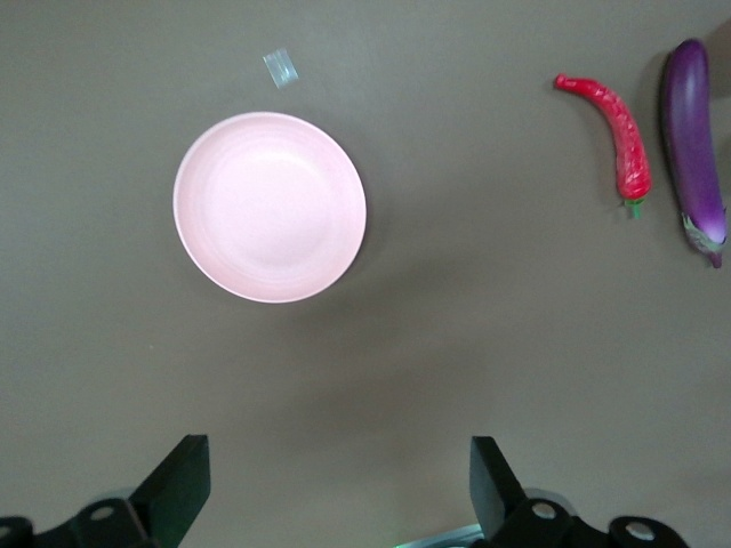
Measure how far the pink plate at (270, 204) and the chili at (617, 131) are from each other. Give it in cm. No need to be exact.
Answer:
Around 37 cm
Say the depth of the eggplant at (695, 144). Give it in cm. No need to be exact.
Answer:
Around 45 cm
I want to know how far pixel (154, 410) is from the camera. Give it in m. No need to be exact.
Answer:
Around 0.55 m
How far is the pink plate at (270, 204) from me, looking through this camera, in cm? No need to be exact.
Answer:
Around 47 cm
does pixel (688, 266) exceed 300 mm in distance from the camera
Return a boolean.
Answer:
True
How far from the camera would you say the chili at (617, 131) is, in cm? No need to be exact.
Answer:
Around 46 cm
